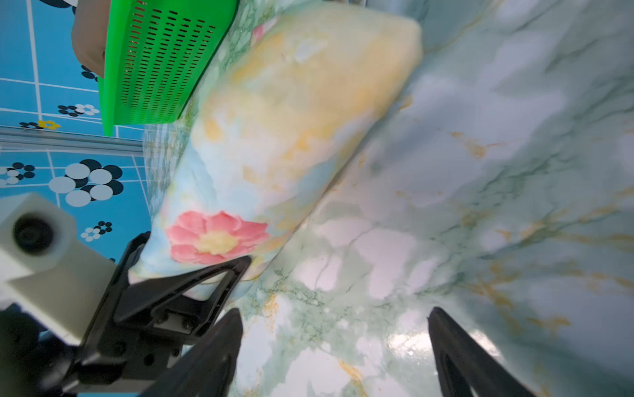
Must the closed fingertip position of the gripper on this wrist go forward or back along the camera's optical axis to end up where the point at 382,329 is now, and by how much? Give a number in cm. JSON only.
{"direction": "forward", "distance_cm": 3.8}

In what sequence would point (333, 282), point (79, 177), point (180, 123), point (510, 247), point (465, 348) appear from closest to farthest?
point (465, 348) < point (510, 247) < point (333, 282) < point (180, 123) < point (79, 177)

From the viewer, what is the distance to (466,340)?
0.073 meters

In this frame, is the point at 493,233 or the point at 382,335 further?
the point at 382,335

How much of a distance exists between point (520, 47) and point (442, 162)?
0.166 ft

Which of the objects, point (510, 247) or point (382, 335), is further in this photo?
point (382, 335)

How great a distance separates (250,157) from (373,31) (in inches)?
2.54

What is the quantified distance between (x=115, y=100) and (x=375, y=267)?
0.384 meters

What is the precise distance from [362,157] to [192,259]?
0.118 m

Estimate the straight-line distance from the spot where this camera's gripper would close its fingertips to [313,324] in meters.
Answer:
0.090

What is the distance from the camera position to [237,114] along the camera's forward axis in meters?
0.086

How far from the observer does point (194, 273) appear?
142 mm

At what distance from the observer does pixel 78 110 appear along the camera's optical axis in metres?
0.599

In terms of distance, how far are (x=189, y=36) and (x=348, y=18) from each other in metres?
0.256

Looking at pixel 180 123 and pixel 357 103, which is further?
pixel 180 123

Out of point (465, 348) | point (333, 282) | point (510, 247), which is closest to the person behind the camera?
point (465, 348)

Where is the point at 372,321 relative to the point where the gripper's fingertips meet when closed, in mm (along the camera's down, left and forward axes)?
(23, -26, 42)

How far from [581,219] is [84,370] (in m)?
0.262

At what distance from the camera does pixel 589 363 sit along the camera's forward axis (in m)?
0.079

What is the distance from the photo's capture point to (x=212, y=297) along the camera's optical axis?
0.565 ft

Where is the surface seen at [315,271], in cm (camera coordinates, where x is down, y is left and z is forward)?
(5.5, 1.0, 17.0)

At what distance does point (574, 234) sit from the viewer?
0.081 meters

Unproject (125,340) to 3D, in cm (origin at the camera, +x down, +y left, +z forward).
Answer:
(8.6, 12.9, 14.0)

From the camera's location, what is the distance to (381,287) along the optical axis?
5.24 inches

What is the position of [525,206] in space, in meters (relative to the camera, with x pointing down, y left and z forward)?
(0.005, -0.080, 0.090)

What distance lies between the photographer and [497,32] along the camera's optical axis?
0.312 feet

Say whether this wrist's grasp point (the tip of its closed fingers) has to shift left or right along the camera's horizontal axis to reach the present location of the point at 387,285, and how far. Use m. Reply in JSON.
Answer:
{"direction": "right", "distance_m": 0.033}
